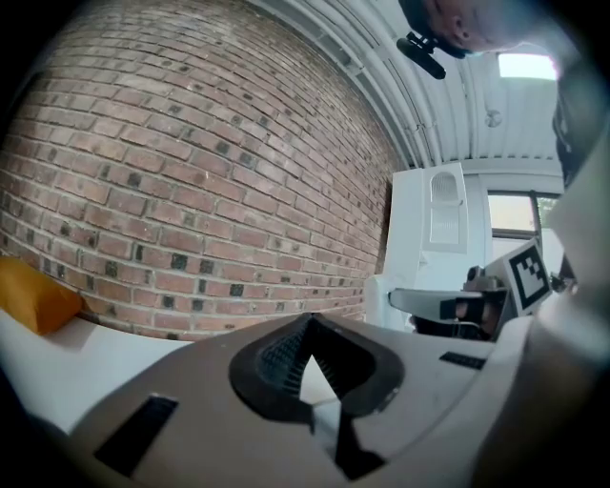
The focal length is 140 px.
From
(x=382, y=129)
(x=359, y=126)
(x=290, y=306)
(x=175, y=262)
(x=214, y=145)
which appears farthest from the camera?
(x=382, y=129)

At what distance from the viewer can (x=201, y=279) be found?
1.139 feet

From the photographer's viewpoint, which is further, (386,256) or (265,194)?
(386,256)

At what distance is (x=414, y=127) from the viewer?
1001 mm

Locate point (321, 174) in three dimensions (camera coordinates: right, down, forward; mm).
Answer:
(67, -309, 611)

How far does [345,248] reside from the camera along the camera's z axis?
75.7 centimetres

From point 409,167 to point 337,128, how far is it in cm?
175.2

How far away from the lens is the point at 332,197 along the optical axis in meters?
0.663

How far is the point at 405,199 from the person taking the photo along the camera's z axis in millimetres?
950

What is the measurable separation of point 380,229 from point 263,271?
37.32 inches

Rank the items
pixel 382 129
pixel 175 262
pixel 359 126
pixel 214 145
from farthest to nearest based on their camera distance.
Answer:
pixel 382 129 > pixel 359 126 > pixel 214 145 > pixel 175 262

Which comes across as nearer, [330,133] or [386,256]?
[330,133]

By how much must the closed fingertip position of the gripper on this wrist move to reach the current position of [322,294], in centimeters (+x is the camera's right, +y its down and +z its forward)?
(6.8, 19.8, 55.7)

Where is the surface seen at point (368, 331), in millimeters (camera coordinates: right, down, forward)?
(35, 50, 70)

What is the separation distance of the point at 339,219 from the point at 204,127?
66.4 cm

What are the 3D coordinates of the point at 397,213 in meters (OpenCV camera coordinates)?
(0.692, -0.221, 0.975)

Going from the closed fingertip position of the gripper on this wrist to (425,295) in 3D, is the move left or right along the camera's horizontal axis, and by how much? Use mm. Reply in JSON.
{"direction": "right", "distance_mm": 112}

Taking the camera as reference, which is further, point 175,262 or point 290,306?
point 290,306

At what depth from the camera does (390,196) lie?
1.168 metres

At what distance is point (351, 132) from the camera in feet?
2.466

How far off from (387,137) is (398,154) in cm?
37.6

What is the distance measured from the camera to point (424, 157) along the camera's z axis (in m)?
1.301

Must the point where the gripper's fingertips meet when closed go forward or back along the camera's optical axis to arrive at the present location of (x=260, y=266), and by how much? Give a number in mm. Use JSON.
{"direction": "forward", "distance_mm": 353}

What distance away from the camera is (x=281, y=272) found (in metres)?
0.516

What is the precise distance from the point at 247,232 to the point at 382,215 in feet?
3.388

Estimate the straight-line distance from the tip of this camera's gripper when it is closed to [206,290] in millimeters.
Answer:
395

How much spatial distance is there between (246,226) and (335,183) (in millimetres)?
485
